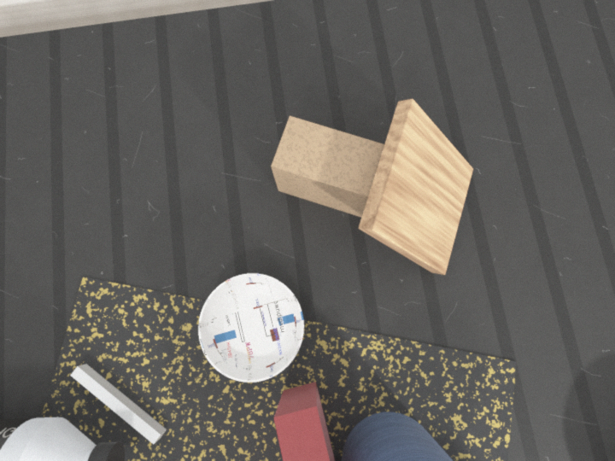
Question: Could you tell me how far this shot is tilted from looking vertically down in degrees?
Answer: 11°

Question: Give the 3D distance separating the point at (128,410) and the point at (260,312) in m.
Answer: 0.13 metres

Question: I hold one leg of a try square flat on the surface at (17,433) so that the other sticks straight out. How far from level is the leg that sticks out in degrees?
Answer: 29°

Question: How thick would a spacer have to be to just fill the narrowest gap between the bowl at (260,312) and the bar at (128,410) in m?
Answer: 0.07 metres

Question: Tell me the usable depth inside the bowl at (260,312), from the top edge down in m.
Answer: 0.02 metres

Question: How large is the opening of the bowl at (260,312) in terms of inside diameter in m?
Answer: 0.08 metres

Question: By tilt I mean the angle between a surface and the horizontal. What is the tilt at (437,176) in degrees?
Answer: 45°

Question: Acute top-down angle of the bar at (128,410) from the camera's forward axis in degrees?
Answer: 50°

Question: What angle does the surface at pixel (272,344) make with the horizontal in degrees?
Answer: 0°

